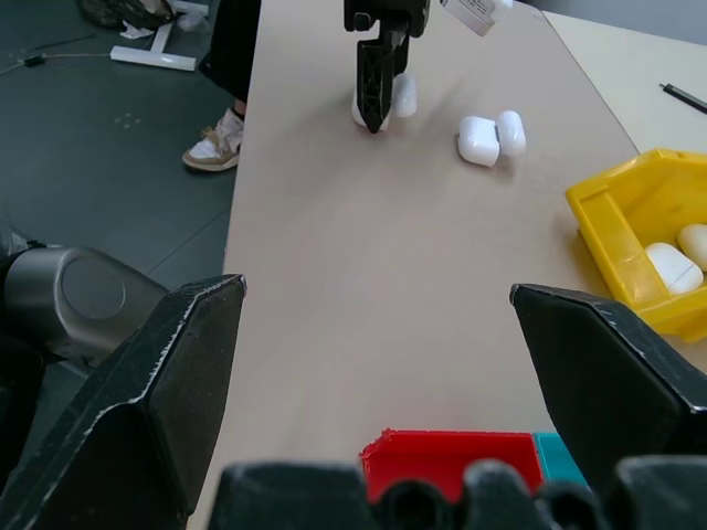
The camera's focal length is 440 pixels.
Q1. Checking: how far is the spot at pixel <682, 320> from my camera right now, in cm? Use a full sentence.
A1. The range from the camera to the spot at pixel <682, 320> is 26cm.

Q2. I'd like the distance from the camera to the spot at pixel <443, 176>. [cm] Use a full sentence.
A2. In this image, the depth of the spot at pixel <443, 176> is roughly 35cm.

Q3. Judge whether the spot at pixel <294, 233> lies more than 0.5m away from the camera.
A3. No.

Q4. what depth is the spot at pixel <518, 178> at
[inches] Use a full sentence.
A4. From the viewpoint of this photo, the spot at pixel <518, 178> is 14in away.

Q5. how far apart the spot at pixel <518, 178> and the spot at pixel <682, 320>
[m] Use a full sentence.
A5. The 3D distance between the spot at pixel <518, 178> and the spot at pixel <682, 320> comes to 0.16m.

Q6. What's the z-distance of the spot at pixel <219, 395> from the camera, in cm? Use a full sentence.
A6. The spot at pixel <219, 395> is at a depth of 8cm.

